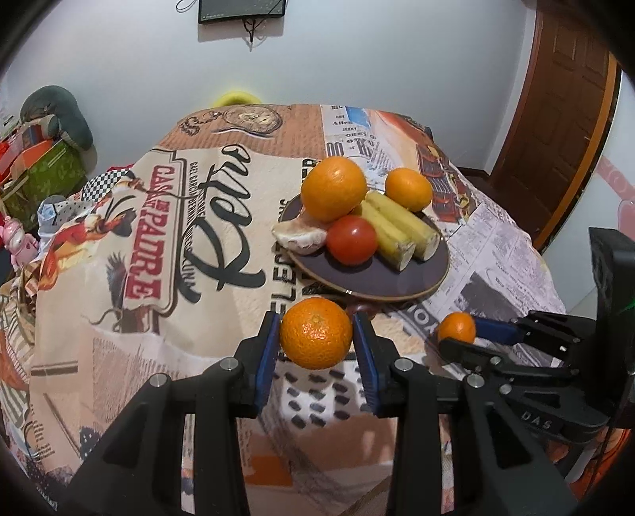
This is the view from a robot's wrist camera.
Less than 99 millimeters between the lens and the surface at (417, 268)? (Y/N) N
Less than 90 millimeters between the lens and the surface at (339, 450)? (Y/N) N
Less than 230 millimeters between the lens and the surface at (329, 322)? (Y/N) Y
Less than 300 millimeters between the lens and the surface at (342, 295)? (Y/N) Y
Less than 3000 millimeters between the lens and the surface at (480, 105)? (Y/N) Y
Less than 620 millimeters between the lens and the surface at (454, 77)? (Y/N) N
